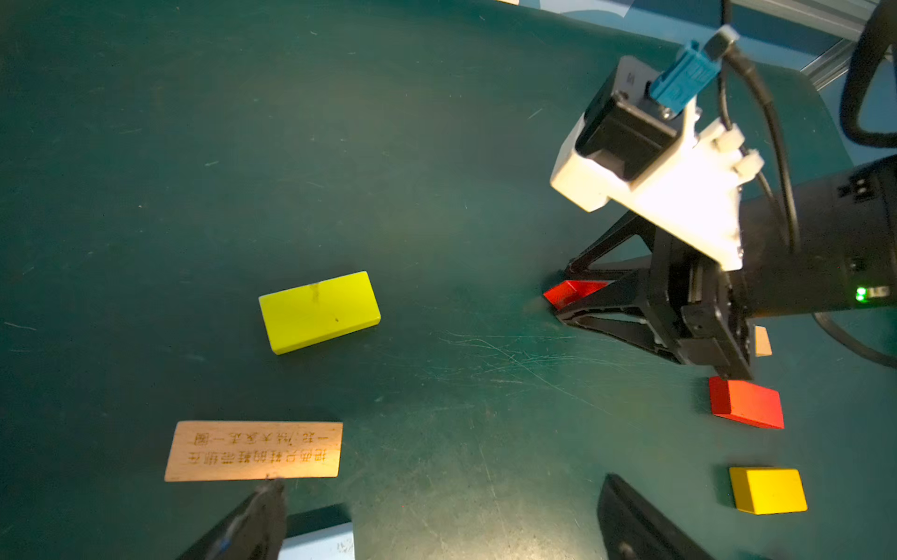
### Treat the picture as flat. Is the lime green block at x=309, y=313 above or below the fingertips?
above

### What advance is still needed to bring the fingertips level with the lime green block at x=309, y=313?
3.5 inches

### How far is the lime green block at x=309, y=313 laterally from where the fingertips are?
3.0 inches to the left

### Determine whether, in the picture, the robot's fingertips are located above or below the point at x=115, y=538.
above

